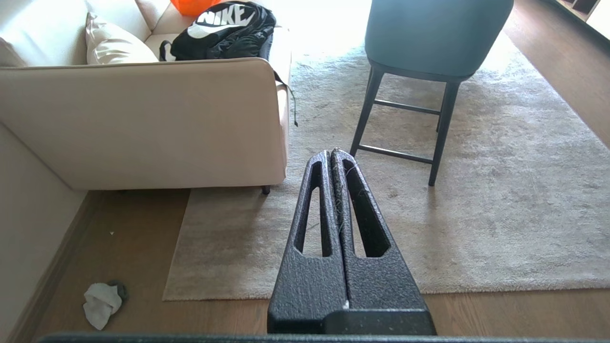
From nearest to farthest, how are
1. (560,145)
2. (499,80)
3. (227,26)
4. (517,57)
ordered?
1. (227,26)
2. (560,145)
3. (499,80)
4. (517,57)

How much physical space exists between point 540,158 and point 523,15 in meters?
1.595

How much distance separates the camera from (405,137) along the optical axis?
153.4cm

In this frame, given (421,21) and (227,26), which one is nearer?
(421,21)

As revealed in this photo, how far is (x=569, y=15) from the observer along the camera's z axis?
2.341 m

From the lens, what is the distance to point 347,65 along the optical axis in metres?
1.958

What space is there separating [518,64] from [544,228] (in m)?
1.226

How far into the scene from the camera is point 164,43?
1199mm

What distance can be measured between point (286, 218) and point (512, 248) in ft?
2.883

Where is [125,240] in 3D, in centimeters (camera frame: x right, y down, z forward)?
(-72.6, 26.2, 122.5)

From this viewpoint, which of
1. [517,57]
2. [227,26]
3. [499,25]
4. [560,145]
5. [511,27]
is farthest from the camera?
[511,27]

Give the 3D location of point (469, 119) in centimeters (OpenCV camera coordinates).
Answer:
(86.8, -29.6, 161.1)

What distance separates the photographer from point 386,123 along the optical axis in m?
1.610

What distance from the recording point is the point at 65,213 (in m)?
1.175

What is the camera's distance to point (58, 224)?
1.142m

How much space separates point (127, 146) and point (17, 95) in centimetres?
29.5

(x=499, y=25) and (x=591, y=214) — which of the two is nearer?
(x=499, y=25)

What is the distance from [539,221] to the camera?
4.039ft

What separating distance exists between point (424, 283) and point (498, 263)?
30.1 cm

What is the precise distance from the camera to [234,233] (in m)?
1.223

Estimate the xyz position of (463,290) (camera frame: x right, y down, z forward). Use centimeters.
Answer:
(55.3, 40.3, 106.6)

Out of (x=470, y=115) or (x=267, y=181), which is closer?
(x=267, y=181)

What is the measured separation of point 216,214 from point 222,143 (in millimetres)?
392
